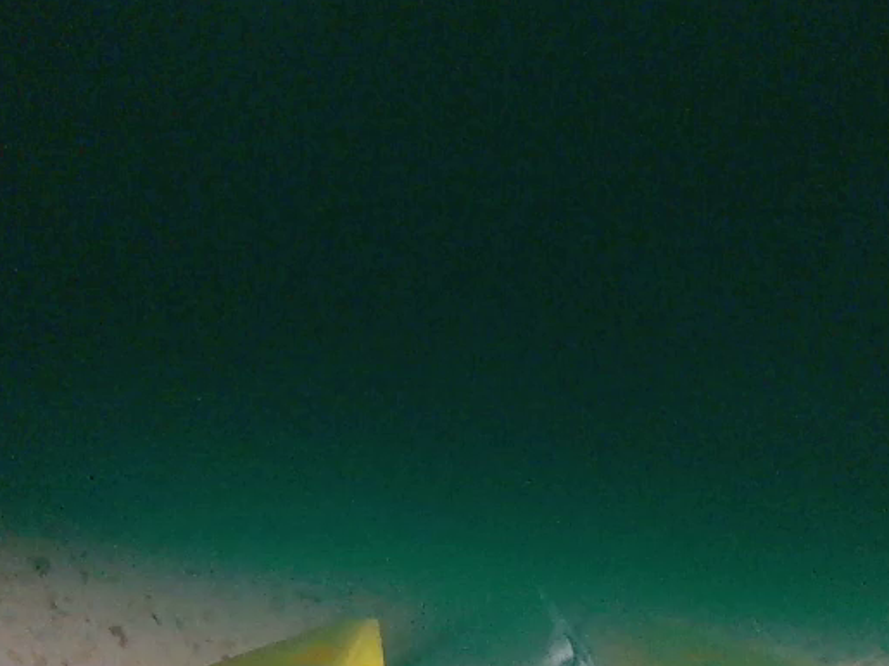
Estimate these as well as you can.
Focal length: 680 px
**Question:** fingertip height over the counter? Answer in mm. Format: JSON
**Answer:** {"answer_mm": 21}

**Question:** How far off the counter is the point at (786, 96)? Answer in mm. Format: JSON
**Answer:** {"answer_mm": 0}

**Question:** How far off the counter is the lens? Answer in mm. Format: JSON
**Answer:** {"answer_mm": 111}

